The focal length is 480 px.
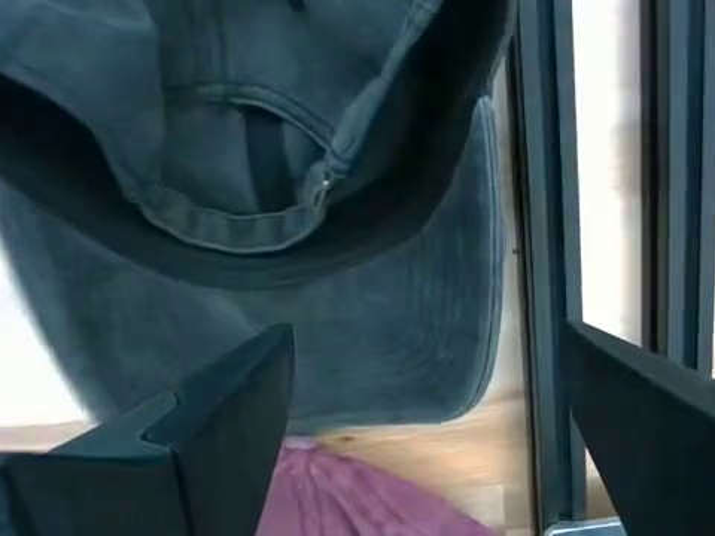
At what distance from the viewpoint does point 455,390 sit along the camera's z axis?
204mm

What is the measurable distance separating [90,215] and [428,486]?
18.2cm

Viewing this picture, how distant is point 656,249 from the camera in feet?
0.628

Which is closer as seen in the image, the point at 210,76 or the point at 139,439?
the point at 139,439

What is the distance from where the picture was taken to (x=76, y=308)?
0.685 feet

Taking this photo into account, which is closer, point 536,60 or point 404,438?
point 536,60

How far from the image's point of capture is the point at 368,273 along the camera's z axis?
19.9 cm

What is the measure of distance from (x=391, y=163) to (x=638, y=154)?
0.099 meters

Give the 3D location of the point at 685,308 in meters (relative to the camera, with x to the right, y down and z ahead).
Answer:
(0.136, 0.017, 0.190)

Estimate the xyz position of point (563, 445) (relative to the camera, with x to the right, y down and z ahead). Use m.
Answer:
(0.093, 0.080, 0.212)

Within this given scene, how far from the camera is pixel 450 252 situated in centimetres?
18.4

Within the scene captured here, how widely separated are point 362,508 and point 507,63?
20.6 cm

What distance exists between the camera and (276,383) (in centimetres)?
9.1

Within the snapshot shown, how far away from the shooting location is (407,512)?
230 mm

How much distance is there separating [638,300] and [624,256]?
2.0cm

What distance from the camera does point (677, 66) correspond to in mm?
169

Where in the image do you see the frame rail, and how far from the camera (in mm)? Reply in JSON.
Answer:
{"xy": [550, 255], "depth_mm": 191}
